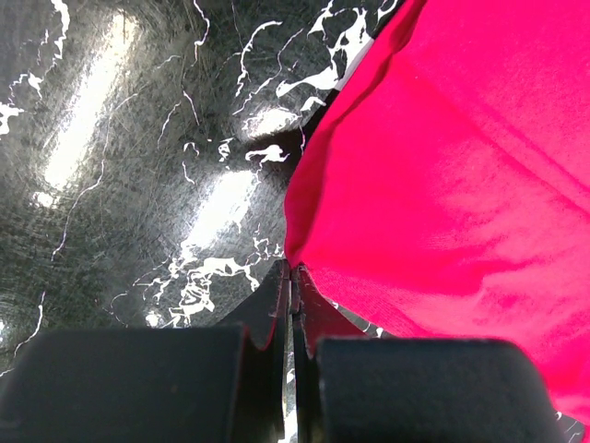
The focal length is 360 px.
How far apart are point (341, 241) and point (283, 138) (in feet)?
0.261

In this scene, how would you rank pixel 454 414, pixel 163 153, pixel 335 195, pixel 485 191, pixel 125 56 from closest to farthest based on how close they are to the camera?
pixel 454 414
pixel 125 56
pixel 163 153
pixel 335 195
pixel 485 191

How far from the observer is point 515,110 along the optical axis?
0.219 metres

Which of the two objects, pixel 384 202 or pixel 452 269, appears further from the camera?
pixel 452 269

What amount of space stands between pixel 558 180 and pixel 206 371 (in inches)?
11.53

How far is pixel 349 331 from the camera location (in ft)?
0.267

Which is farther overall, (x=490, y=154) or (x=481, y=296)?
(x=481, y=296)

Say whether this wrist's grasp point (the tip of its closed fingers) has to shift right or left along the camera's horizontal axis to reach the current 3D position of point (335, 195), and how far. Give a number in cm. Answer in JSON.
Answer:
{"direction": "right", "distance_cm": 2.6}

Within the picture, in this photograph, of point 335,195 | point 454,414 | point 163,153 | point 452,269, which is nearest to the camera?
point 454,414

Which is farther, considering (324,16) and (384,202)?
(384,202)

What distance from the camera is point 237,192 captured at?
20.6 centimetres

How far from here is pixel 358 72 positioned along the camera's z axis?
18.8 centimetres

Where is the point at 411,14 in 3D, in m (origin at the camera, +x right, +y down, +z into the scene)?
(0.058, -0.107, 0.181)

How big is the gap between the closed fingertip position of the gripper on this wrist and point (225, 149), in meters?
0.082

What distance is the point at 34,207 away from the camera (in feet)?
0.602

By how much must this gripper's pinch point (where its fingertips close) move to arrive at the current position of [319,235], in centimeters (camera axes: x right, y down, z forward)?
(1.7, -1.2, 8.1)

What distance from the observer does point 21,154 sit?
0.561 ft

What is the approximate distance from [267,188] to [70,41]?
0.115m

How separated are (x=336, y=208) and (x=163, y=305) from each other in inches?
4.99

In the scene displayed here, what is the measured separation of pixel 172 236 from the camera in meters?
0.209

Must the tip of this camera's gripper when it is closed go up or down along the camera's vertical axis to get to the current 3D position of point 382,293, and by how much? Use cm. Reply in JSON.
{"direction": "down", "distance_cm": 3.0}

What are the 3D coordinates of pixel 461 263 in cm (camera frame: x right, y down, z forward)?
(12.4, 2.9, 26.8)

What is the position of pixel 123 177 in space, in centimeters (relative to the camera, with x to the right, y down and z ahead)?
(-9.0, -2.5, 18.7)

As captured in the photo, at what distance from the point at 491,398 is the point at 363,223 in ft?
0.684

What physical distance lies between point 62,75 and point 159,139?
4.9 centimetres

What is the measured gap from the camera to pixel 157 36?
6.37 inches

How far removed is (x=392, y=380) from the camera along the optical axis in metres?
0.031
